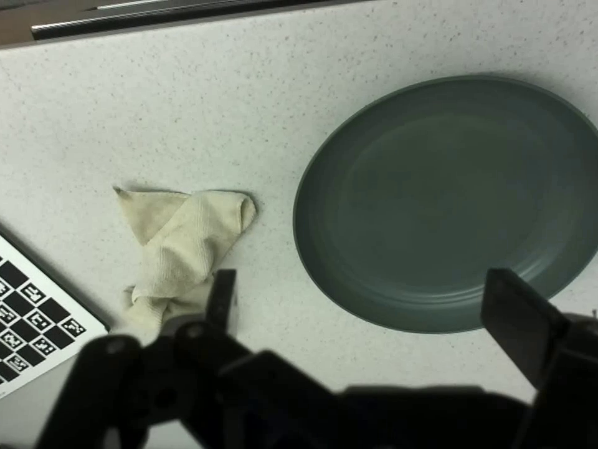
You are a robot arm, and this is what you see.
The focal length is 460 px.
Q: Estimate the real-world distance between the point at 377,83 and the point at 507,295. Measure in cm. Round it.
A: approximately 25 centimetres
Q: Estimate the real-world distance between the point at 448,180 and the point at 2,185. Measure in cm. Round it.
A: approximately 43 centimetres
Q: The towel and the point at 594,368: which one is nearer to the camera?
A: the point at 594,368
